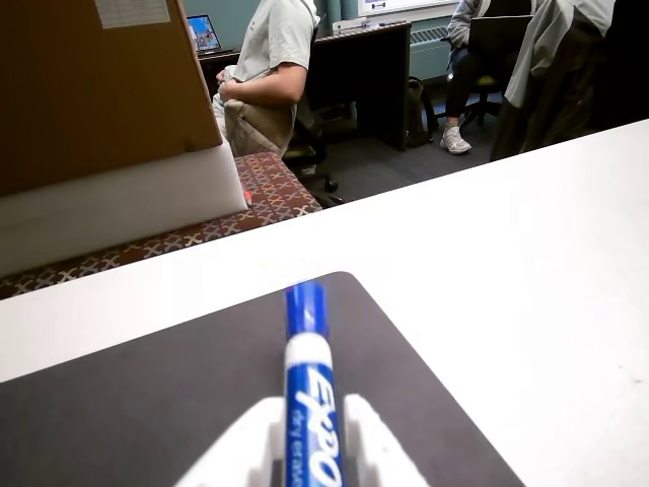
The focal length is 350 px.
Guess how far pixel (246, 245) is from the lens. Roughly 23.5 centimetres.
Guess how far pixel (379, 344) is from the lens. Roughly 15.0 centimetres.
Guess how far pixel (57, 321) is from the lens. Roughly 18.9 centimetres.
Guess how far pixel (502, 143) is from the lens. Roughly 92.0 centimetres.
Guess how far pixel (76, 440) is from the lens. Roughly 12.9 centimetres.
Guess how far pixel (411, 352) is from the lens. Roughly 14.5 centimetres.
